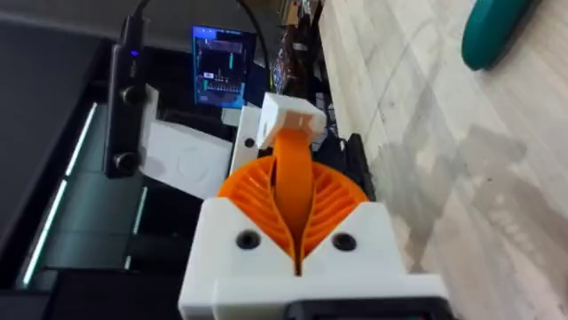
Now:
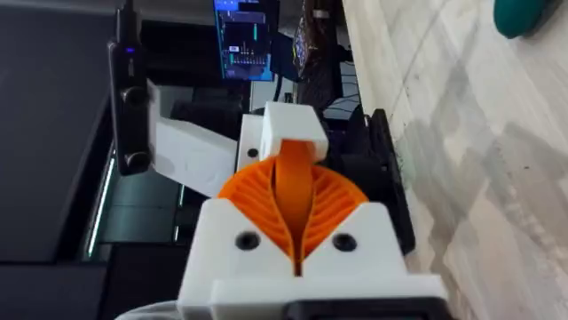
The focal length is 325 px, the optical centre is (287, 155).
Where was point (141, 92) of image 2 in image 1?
[139, 93]
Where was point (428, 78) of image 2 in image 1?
[401, 105]
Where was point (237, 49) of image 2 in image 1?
[211, 76]
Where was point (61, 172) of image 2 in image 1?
[7, 189]
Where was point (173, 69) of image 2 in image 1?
hidden
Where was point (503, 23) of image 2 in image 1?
[469, 55]
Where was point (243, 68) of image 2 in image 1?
[216, 95]
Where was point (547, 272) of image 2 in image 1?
[508, 270]
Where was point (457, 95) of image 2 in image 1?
[428, 119]
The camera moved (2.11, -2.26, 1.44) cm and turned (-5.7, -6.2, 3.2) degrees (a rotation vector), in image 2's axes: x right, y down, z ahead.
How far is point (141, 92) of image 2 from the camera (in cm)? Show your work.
Same point in image 1: (139, 93)
Lens distortion: small
Without the rotation = (139, 93) rotated by (5.7, 6.2, -3.2) degrees = (173, 69)
Parallax in x = 173 - 141 = 32 px
Pixels from centre = 173 - 287 = -114 px
Depth = (focal length * move right - pixels from centre * move ahead) / parallax = (325 * 2.11 - (-114) * 1.44) / 32 = (685.75 - (-164.16)) / 32 = 849.91 / 32 = 26.6 cm
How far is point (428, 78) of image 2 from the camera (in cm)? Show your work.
Same point in image 1: (401, 105)
Lens distortion: small
Without the rotation = (401, 105) rotated by (5.7, 6.2, -3.2) degrees = (441, 60)
Parallax in y = 60 - 78 = -18 px
Pixels from centre = 60 - 155 = -95 px
Depth = (focal length * move down - pixels from centre * move ahead) / parallax = (325 * (-2.26) - (-95) * 1.44) / (-18) = (-734.5 - (-136.8)) / (-18) = -597.7 / (-18) = 33.2 cm
